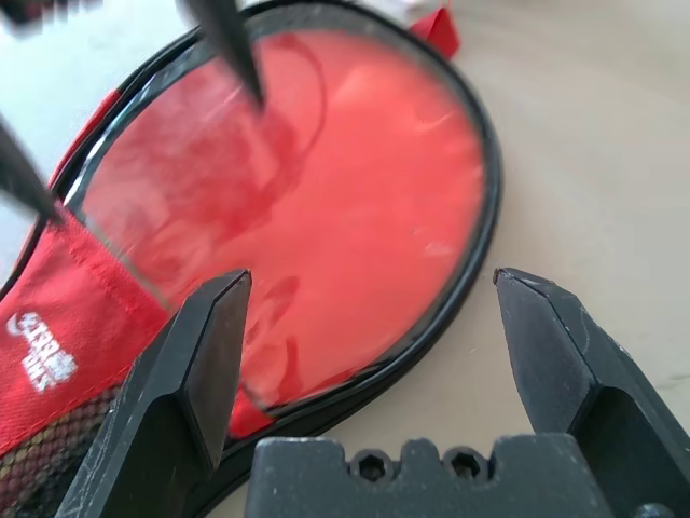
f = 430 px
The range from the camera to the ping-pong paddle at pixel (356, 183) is 18.8 centimetres.
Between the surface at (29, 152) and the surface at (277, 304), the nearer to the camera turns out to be the surface at (277, 304).
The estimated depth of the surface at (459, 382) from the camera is 16.9 centimetres.
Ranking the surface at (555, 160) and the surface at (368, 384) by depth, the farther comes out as the surface at (555, 160).
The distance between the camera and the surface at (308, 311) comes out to 17.2 centimetres.
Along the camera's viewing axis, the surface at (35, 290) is 16.7 centimetres out.
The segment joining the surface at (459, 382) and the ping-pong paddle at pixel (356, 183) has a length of 9.3 centimetres.
